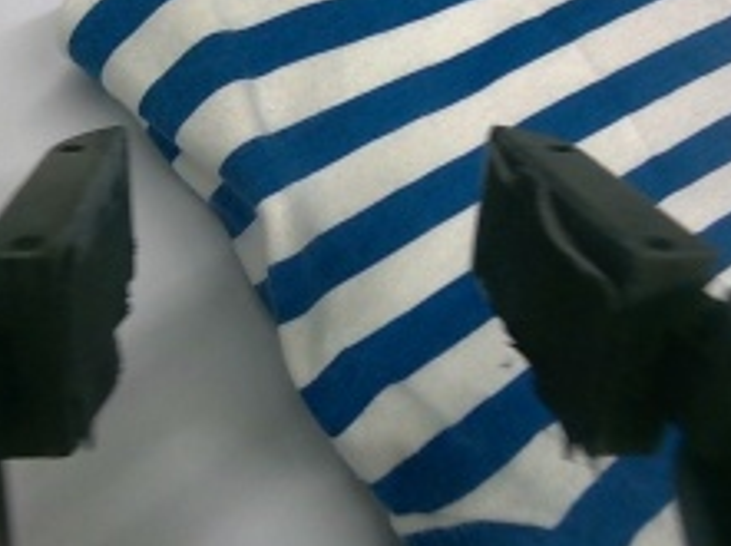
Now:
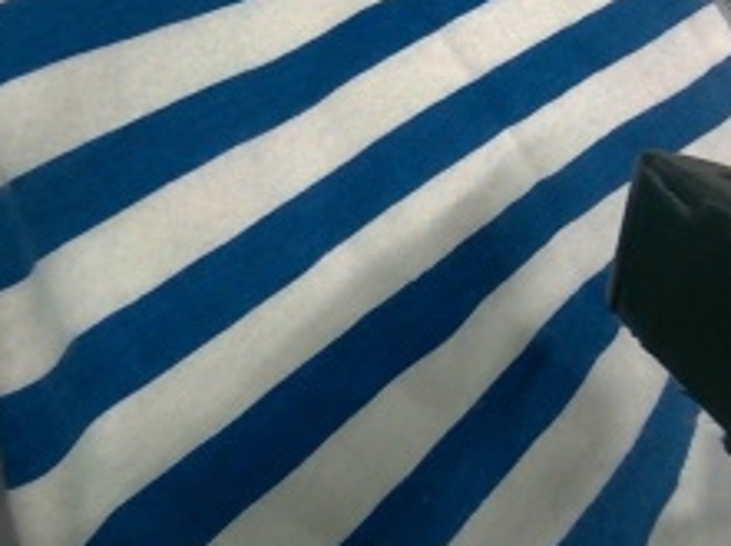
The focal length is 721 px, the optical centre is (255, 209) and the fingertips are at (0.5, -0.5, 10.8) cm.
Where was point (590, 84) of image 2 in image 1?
[696, 85]
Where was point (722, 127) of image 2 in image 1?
out of view
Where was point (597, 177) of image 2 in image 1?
[701, 156]
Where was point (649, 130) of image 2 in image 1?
out of view
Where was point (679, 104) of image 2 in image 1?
out of view
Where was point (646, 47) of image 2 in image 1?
out of view
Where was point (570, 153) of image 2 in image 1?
[678, 137]
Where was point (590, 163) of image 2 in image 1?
[695, 146]
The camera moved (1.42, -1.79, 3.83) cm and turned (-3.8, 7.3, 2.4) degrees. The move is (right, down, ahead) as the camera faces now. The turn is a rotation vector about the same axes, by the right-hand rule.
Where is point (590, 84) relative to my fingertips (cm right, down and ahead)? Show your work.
Match in image 1: (696, 85)
Lens distortion: small
With the camera's turn undone = (696, 85) rotated by (3.8, -7.3, -2.4) degrees = (577, 29)
Disparity in y = 29 - 84 = -55 px
Pixels from centre = 29 - 209 = -180 px
Depth = (focal length * move down - pixels from centre * move ahead) / disparity = (721 * (-1.79) - (-180) * 3.83) / (-55) = (-1290.59 - (-689.4)) / (-55) = -601.19 / (-55) = 10.9 cm
Right of the camera = (x - centre x) * depth / focal length = (590 - 255) * 10.9 / 721 = 5.1 cm
Down from the camera = (y - centre y) * depth / focal length = (84 - 209) * 10.9 / 721 = -1.9 cm
From the fingertips = (right, down, depth) - fingertips = (5.1, -1.9, 10.9) - (0.5, -0.5, 10.8) = (4.6, -1.4, 0.1) cm
If I closed now, would that point be between the fingertips? maybe
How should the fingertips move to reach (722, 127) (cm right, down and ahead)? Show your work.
Match in image 1: out of view, so can't triangulate
Depth: about 12.9 cm
Right of the camera = (x - centre x) * depth / focal length = (722 - 255) * 12.9 / 721 = 8.4 cm
Down from the camera = (y - centre y) * depth / focal length = (127 - 209) * 12.9 / 721 = -1.5 cm
From the fingertips = (right, down, depth) - fingertips = (8.4, -1.5, 12.9) - (0.5, -0.5, 10.8) = (7.9, -1.0, 2.1) cm
If I closed now, would that point be between the fingertips? no
